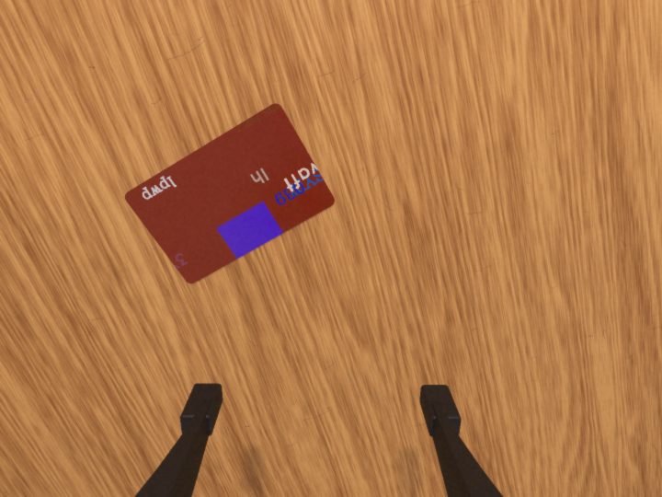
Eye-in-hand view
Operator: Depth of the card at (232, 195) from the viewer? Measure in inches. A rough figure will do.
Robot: About 9 in.
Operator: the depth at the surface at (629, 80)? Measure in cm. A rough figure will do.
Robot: Depth: 21 cm.
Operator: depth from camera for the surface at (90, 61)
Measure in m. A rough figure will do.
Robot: Around 0.20 m.
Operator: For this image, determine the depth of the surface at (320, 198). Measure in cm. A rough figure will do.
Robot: 22 cm from the camera.
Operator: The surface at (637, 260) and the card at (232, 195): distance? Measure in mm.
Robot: Estimated: 211 mm.
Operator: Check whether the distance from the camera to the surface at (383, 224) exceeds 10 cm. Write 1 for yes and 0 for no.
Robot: 1
